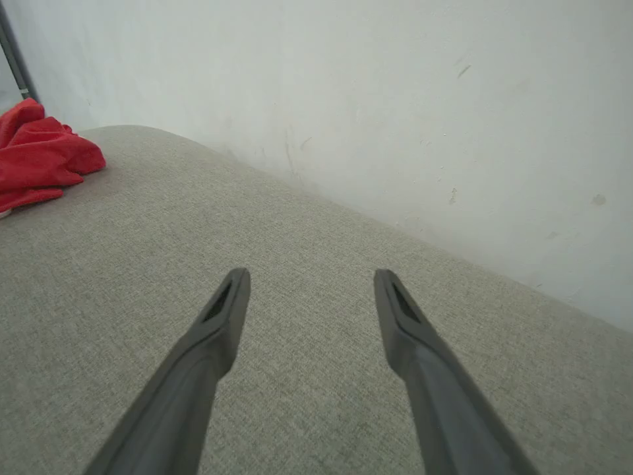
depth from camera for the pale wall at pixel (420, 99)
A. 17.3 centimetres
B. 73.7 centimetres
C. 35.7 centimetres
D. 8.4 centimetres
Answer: C.
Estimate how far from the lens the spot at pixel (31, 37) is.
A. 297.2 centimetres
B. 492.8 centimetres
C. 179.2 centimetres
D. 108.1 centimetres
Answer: D.
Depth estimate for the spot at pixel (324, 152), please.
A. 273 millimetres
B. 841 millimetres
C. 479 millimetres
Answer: C.
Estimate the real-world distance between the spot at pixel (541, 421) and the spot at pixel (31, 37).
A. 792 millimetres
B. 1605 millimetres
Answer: B.
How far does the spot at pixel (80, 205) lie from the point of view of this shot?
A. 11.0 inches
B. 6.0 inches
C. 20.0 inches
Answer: A.
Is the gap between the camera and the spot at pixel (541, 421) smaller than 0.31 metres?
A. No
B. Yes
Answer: B.
